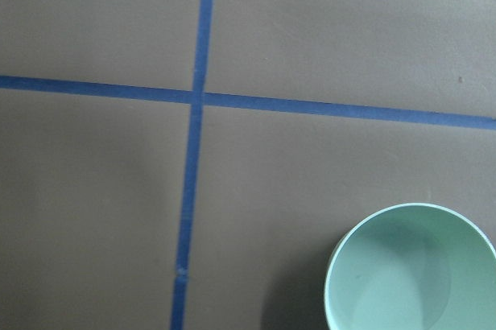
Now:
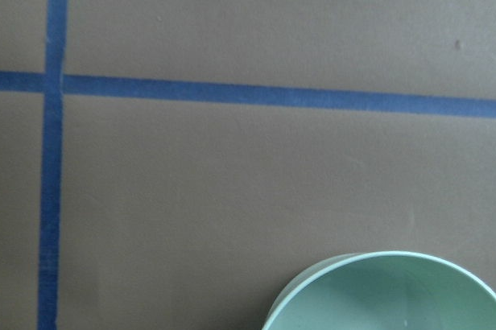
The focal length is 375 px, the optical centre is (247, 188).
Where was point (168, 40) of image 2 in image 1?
[271, 72]
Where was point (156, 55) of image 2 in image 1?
[263, 81]
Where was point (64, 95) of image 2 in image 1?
[203, 105]
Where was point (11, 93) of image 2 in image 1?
[170, 103]
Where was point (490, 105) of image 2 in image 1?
[483, 120]
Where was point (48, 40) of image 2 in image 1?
[195, 70]
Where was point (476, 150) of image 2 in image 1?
[473, 150]
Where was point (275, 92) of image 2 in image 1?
[339, 108]
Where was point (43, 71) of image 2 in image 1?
[191, 89]
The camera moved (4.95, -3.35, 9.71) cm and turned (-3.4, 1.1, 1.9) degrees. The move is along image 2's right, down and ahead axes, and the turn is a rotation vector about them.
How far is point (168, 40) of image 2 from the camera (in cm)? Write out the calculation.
Same point in image 1: (271, 72)
Lens distortion: small
With the camera's turn undone = (271, 72) rotated by (3.4, -1.1, -1.9) degrees = (260, 47)
Parallax in x = 260 - 168 = 92 px
Pixels from centre = 260 - 247 = 13 px
Depth = (focal length * move right - pixels from centre * move ahead) / parallax = (375 * 4.95 - 13 * 9.71) / 92 = (1856.25 - 126.23) / 92 = 1730.02 / 92 = 18.8 cm
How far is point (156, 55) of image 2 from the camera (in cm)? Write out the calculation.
Same point in image 1: (263, 81)
Lens distortion: small
With the camera's turn undone = (263, 81) rotated by (3.4, -1.1, -1.9) degrees = (252, 56)
Parallax in x = 252 - 156 = 96 px
Pixels from centre = 252 - 247 = 5 px
Depth = (focal length * move right - pixels from centre * move ahead) / parallax = (375 * 4.95 - 5 * 9.71) / 96 = (1856.25 - 48.55) / 96 = 1807.7 / 96 = 18.8 cm
